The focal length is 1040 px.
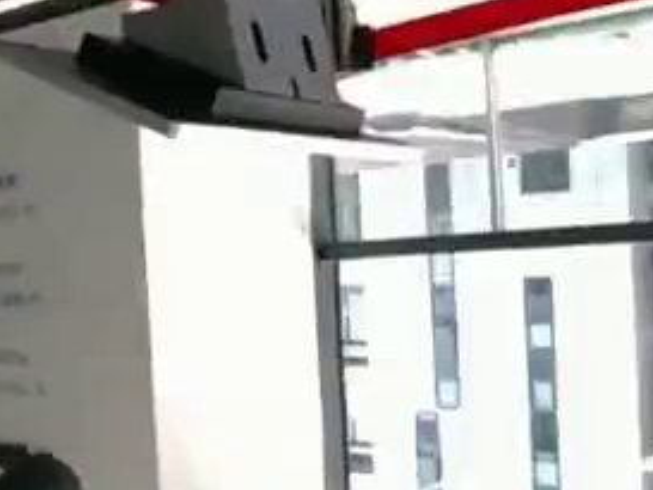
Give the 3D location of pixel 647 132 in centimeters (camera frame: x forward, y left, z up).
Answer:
(373.5, -107.7, 38.0)

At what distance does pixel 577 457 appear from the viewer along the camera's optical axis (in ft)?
12.386

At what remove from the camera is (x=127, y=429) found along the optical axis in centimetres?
318.0

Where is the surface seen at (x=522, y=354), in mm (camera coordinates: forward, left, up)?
(3882, -697, -406)

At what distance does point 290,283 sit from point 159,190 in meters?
0.800

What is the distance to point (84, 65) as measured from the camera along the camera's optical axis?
3.858 ft

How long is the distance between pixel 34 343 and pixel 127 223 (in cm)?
54.7

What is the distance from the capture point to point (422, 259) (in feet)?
13.398

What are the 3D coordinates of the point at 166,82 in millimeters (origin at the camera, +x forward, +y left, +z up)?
(1150, 182, 181)

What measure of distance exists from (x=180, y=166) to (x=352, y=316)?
1.134 meters

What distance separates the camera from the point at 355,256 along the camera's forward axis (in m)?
4.203

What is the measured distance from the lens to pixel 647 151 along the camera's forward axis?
3726mm

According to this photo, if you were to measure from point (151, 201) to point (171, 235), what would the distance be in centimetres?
13.9

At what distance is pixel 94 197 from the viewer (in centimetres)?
327.5

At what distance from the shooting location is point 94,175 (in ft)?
10.758

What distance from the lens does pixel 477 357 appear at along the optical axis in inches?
156.13

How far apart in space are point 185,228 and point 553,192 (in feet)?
4.504

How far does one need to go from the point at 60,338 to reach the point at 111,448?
0.401 metres
